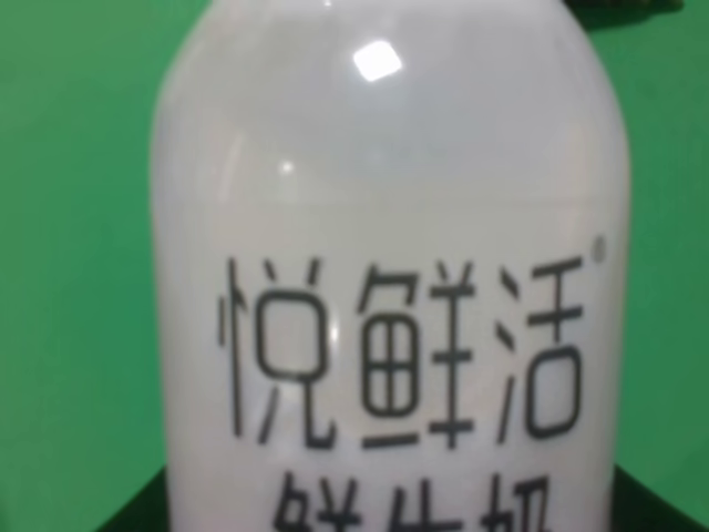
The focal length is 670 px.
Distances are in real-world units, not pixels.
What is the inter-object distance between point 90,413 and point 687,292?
305 millimetres

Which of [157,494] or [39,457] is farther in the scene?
[39,457]

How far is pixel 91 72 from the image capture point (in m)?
0.386

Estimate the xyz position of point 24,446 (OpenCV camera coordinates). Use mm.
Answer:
(-160, 86, 329)

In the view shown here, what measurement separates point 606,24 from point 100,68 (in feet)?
0.954

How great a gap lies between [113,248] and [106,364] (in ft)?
0.199

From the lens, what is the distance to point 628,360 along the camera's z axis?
0.336 meters

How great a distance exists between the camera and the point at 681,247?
35.4 centimetres

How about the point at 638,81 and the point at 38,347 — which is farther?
the point at 638,81

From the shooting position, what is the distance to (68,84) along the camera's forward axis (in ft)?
1.259

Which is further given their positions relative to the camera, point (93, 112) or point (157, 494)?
point (93, 112)

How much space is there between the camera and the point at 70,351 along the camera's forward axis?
1.125 ft

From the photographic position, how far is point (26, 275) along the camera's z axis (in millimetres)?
353

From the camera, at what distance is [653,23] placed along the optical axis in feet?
1.291

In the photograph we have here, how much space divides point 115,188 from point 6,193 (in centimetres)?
5.7

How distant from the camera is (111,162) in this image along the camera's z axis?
37.1 centimetres

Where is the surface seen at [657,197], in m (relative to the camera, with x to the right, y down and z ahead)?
(0.160, -0.038, 0.362)
